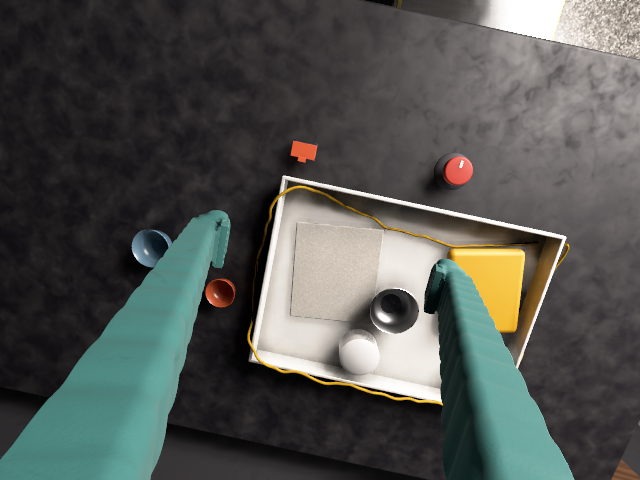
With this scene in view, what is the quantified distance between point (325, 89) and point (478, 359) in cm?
62.7

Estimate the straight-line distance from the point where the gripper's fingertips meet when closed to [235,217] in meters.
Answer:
0.444

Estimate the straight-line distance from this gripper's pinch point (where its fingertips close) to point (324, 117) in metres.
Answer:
0.439

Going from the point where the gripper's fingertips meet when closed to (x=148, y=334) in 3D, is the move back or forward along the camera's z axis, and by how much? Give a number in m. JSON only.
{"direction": "back", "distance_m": 0.209}

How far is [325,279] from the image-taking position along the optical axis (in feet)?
2.300

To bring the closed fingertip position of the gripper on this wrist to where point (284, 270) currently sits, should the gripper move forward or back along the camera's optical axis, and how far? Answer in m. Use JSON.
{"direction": "forward", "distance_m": 0.405}

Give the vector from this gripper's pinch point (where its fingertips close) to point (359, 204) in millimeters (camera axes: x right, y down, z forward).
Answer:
(77, -94, 370)

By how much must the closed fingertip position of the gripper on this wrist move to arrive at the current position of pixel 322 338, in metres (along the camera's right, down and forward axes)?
(-0.002, 0.213, 0.432)

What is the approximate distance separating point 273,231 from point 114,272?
404 millimetres

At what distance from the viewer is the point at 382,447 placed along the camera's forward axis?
2.593 feet

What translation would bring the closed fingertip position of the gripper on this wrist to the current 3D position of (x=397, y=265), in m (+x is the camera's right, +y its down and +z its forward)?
(0.163, 0.039, 0.392)

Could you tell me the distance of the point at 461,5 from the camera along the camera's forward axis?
1.002 metres

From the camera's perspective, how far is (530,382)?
29.12 inches

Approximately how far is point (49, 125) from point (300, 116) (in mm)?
542

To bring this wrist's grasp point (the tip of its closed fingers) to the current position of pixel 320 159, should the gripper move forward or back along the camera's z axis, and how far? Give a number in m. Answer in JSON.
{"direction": "forward", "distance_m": 0.362}

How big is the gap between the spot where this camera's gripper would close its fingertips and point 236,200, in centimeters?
44.3

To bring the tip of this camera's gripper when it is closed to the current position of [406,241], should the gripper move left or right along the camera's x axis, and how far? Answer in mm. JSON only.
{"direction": "right", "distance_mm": 180}

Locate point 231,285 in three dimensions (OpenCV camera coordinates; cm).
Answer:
(-19.4, 10.0, 68.9)

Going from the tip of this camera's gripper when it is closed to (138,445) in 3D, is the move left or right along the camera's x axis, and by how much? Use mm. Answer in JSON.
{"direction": "left", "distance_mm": 43}

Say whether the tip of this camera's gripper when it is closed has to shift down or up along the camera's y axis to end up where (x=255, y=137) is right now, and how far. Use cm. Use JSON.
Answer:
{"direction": "up", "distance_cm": 23.3}
